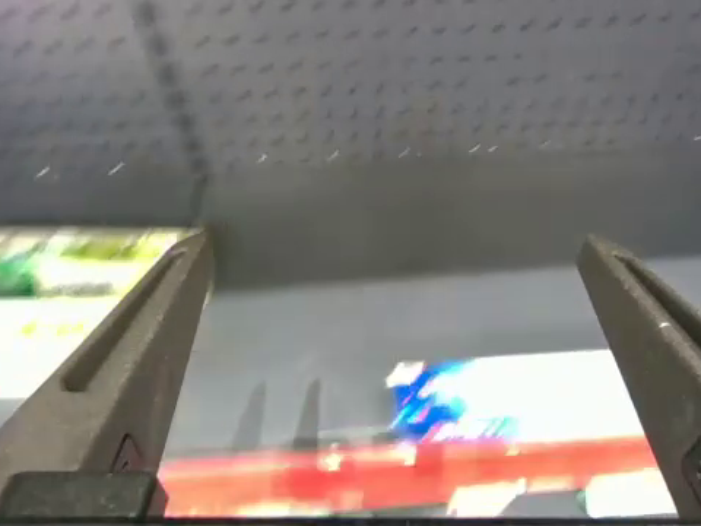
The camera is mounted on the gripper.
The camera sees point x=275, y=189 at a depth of 19.4 in.
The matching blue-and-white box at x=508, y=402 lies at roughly 11.2 in from the camera.
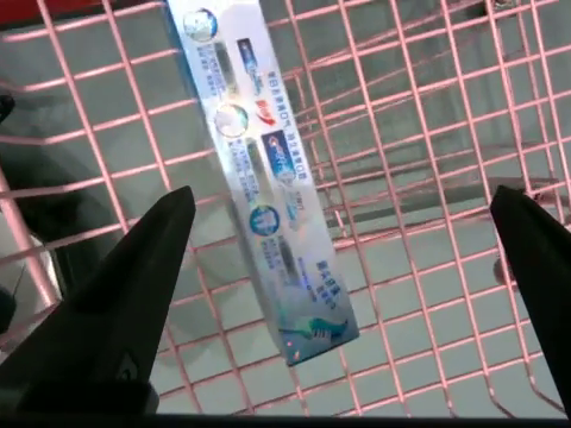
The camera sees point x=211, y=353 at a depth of 33.1 in.
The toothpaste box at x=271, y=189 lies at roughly 6.0 in from the camera.
